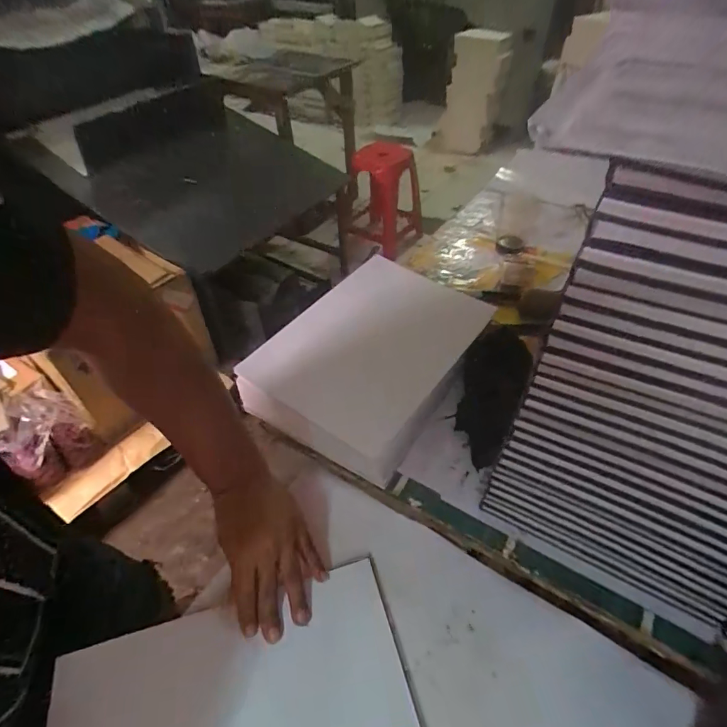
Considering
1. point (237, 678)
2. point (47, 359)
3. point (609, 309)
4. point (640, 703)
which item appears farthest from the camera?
point (47, 359)

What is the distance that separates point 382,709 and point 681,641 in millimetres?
296

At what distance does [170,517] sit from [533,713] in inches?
46.26

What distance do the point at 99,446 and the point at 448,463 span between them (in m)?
1.206

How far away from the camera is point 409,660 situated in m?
0.394

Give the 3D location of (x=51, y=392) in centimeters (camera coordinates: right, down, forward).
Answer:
(-83.8, 7.7, 117.8)

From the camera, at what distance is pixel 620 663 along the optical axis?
0.370m

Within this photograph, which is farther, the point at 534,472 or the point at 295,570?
the point at 295,570

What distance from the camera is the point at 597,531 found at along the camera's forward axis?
38.7cm

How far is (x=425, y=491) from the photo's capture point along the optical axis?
1.541 ft

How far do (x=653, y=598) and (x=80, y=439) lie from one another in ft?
4.481

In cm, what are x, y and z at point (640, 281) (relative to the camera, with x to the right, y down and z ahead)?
(14.2, -4.2, 22.4)

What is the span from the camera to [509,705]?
37.0cm

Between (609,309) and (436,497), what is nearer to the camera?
(609,309)

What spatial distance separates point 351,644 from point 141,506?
1.016 m

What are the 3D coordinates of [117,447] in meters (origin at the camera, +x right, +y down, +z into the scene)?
(-0.734, 0.251, 1.308)

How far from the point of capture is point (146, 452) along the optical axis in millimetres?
1316

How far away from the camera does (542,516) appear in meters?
0.414

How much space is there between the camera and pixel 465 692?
37.8 centimetres

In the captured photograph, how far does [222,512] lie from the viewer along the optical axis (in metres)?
0.422

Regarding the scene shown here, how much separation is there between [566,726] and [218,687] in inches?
13.38

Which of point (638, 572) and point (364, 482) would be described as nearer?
point (638, 572)

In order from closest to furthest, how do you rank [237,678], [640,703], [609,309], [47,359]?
[609,309] < [640,703] < [237,678] < [47,359]
